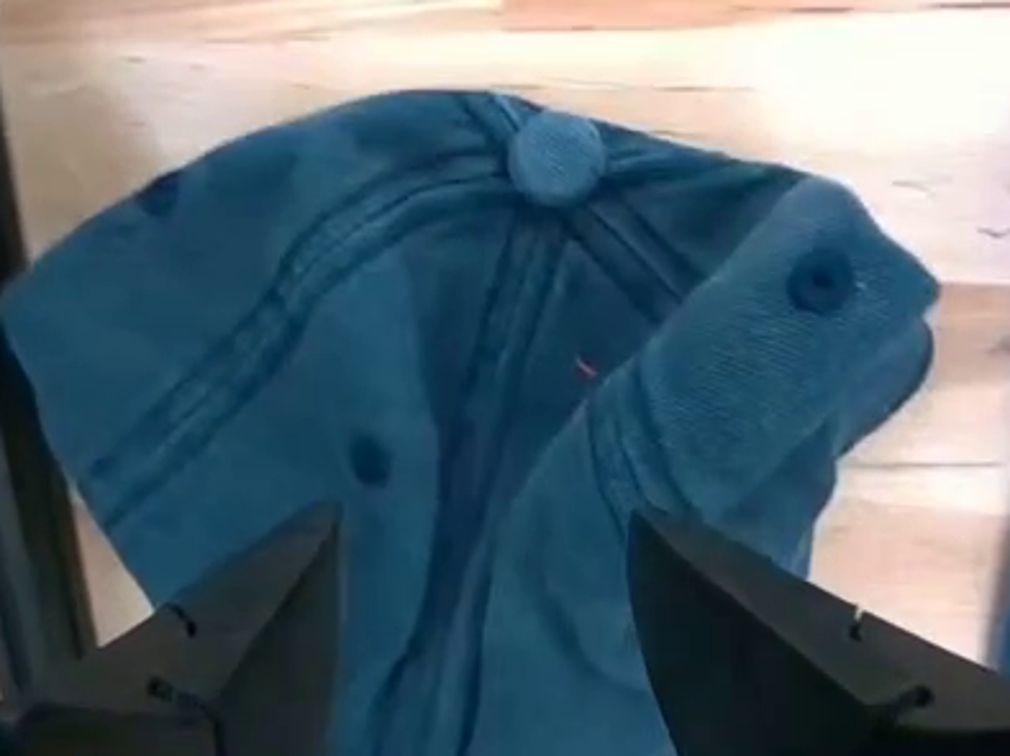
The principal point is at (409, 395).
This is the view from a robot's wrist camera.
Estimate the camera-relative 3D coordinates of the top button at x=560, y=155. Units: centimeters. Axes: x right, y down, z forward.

(2.9, -4.6, 15.8)

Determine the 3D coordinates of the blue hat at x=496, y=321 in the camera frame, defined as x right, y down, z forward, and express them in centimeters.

(1.8, -1.5, 16.9)

